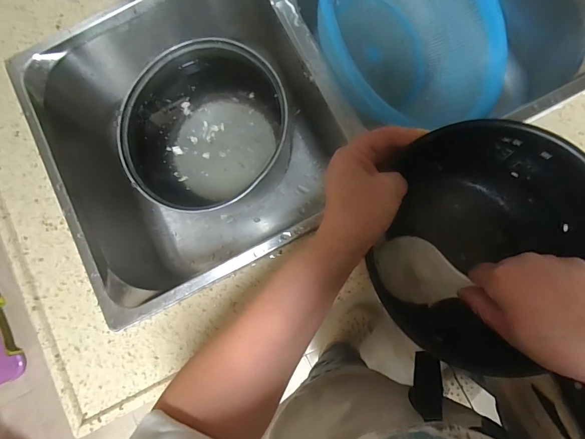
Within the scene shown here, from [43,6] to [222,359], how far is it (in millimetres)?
538

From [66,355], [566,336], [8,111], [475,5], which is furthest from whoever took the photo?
[475,5]

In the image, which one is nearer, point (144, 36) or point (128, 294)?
point (128, 294)

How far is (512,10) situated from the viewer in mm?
509

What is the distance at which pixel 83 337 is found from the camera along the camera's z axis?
428mm

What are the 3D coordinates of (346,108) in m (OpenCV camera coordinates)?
(0.067, -0.138, 0.451)

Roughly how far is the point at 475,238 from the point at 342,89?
23.5cm

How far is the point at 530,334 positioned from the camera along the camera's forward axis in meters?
0.243

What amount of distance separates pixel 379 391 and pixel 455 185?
247 millimetres

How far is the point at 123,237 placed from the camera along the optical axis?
516 mm

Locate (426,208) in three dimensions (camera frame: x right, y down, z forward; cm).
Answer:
(15.1, -1.2, 40.5)

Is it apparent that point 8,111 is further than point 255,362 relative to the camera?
Yes

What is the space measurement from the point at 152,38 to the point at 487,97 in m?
0.491

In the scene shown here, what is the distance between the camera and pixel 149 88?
513 mm

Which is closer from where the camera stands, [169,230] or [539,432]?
[539,432]

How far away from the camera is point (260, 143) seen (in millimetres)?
593

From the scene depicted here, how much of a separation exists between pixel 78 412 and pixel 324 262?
35.7 centimetres

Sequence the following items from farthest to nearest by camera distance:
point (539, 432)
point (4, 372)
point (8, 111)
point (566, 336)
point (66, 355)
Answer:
1. point (4, 372)
2. point (8, 111)
3. point (66, 355)
4. point (539, 432)
5. point (566, 336)

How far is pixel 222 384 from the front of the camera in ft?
0.866

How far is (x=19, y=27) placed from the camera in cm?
49.5

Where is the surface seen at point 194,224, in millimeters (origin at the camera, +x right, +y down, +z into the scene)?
(-164, 8, 606)

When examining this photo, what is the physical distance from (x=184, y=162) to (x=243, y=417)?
39.0cm

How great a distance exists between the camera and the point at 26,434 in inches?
53.92
